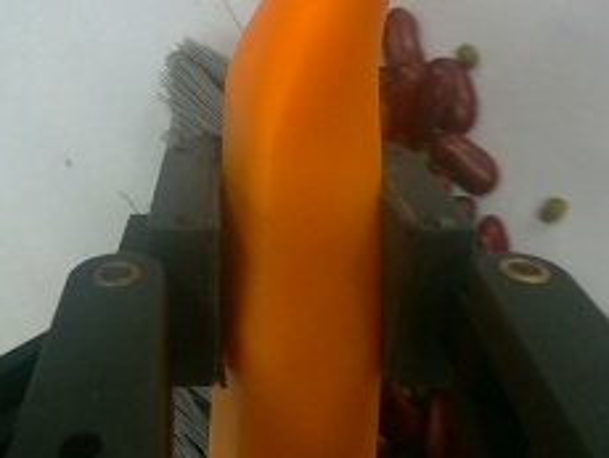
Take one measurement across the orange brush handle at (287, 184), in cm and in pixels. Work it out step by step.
Physical size ≈ 2.2 cm
Opposite edges: (227, 177), (379, 196)
Size in the image = √((379 − 227)² + (196 − 177)²) = 153 px
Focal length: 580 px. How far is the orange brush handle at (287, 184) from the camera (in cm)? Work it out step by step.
Distance = focal length × physical size ÷ size in the image = 580 × 2.2 ÷ 153 = 8.3 cm
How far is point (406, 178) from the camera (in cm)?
8.5
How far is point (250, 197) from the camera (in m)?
0.079
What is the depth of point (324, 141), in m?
0.076
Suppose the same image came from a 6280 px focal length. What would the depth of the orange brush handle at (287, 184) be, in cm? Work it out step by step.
Distance = focal length × physical size ÷ size in the image = 6280 × 2.2 ÷ 153 = 90.3 cm
